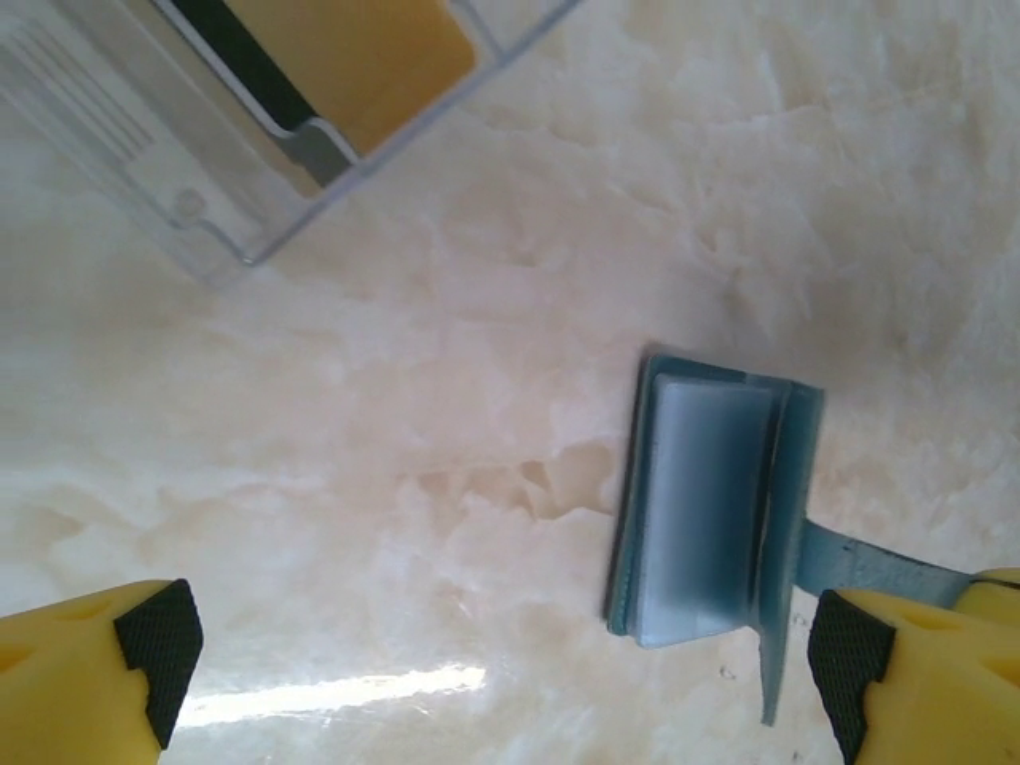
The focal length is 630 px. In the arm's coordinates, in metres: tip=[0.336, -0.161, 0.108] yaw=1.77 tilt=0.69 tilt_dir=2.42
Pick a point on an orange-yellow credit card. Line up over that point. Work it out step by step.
Orange-yellow credit card: at (359, 64)
Going straight down, the gripper lands at: (317, 494)
Error right in the image ≈ -0.008 m, after correcting for the viewing angle (in raw pixels, the point is right of the landing spot)
Error up in the image ≈ 0.093 m
Image right, in the arm's axes = (cos(yaw), sin(yaw)) = (cos(1.77), sin(1.77)) = (-0.198, 0.980)
Image up, in the arm's axes = (-sin(yaw), cos(yaw)) = (-0.980, -0.198)
Move = error right · image right + error up · image up = -0.008 · (-0.198, 0.980) + 0.093 · (-0.980, -0.198) = (-0.090, -0.026) m
Goal = tip + move = (0.336, -0.161) + (-0.090, -0.026) = (0.246, -0.187) m
Length of the move = √((-0.090)² + (-0.026)²) = 0.094 m
Lined up to begin with (within 0.02 m)? 0.094 ≥ 0.02, so no
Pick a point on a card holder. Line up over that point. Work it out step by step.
Card holder: at (710, 512)
Going straight down, the gripper lands at: (317, 494)
Error right in the image ≈ 0.143 m
Error up in the image ≈ -0.021 m
Image right, in the arm's axes = (cos(yaw), sin(yaw)) = (cos(1.77), sin(1.77)) = (-0.198, 0.980)
Image up, in the arm's axes = (-sin(yaw), cos(yaw)) = (-0.980, -0.198)
Move = error right · image right + error up · image up = 0.143 · (-0.198, 0.980) + (-0.021) · (-0.980, -0.198) = (-0.008, 0.144) m
Goal = tip + move = (0.336, -0.161) + (-0.008, 0.144) = (0.328, -0.017) m
Length of the move = √((-0.008)² + 0.144²) = 0.144 m
Lined up to begin with (within 0.02 m)? 0.144 ≥ 0.02, so no
